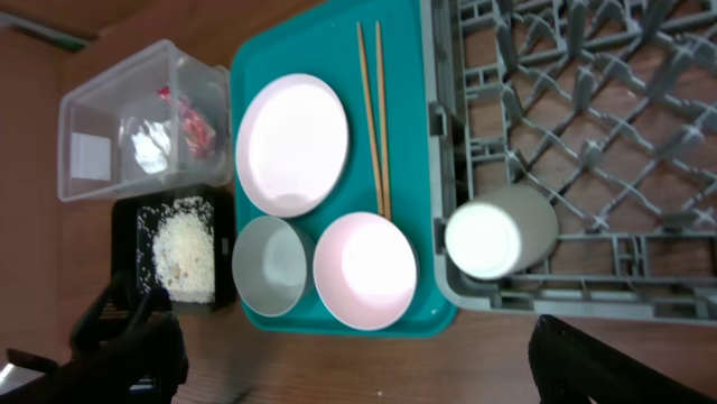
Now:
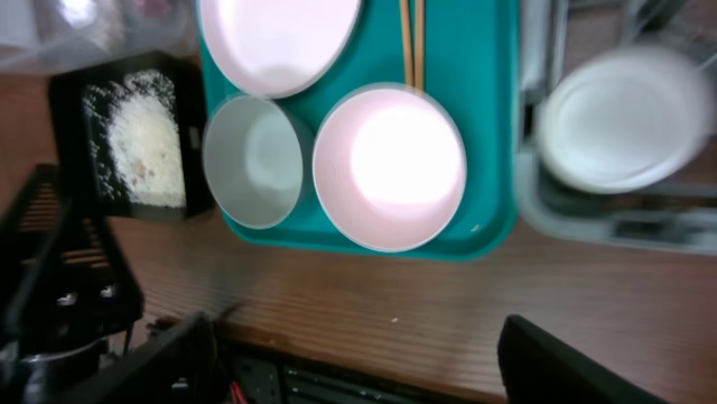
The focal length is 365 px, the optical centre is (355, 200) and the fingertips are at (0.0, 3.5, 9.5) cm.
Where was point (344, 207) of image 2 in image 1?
[337, 298]
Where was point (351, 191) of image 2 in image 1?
[342, 286]
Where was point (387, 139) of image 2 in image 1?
[366, 248]
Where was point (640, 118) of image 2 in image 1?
[490, 235]
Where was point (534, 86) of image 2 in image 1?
[441, 217]
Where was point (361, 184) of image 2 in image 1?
[349, 281]
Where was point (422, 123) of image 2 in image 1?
[388, 238]
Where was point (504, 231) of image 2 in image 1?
[452, 312]
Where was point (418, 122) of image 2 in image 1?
[385, 237]
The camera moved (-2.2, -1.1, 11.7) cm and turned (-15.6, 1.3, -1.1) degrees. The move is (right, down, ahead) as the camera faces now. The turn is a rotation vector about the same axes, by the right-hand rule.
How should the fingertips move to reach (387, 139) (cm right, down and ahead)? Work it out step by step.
Match in image 1: (366, 248)
Lens distortion: small
Corrected for the turn = (366, 248) rotated by (15.6, -1.3, 1.1) degrees = (358, 148)
Parallax in x = 358 − 387 = -29 px
Pixels from centre = 358 − 355 = 3 px
Depth = (focal length × move right − pixels from centre × move ahead) ÷ parallax = (365 × (-2.2) − 3 × 11.7) ÷ (-29) = (-803 − 35.1) ÷ (-29) = -838.1 ÷ (-29) = 28.9 cm
Right of the camera = (x − centre x) × depth ÷ focal length = (387 − 355) × 28.9 ÷ 365 = 2.5 cm
Down from the camera = (y − centre y) × depth ÷ focal length = (139 − 200) × 28.9 ÷ 365 = -4.8 cm
From the fingertips = (right, down, depth) − fingertips = (2.5, -4.8, 28.9) − (0.0, 3.5, 9.5) = (2.5, -8.3, 19.4) cm
Between the fingers? no
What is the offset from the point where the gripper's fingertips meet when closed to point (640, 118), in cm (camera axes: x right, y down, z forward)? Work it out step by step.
Match in image 1: (490, 235)
Lens distortion: small
Corrected for the turn = (490, 235) rotated by (15.6, -1.3, 1.1) degrees = (482, 137)
Parallax in x = 482 − 640 = -158 px
Pixels from centre = 482 − 355 = 127 px
Depth = (focal length × move right − pixels from centre × move ahead) ÷ parallax = (365 × (-2.2) − 127 × 11.7) ÷ (-158) = (-803 − 1485.9) ÷ (-158) = -2288.9 ÷ (-158) = 14.5 cm
Right of the camera ≈ 11.5 cm
Down from the camera ≈ -3.3 cm
From the fingertips = (right, down, depth) − fingertips = (11.5, -3.3, 14.5) − (0.0, 3.5, 9.5) = (11.5, -6.8, 5.0) cm
Between the fingers? no
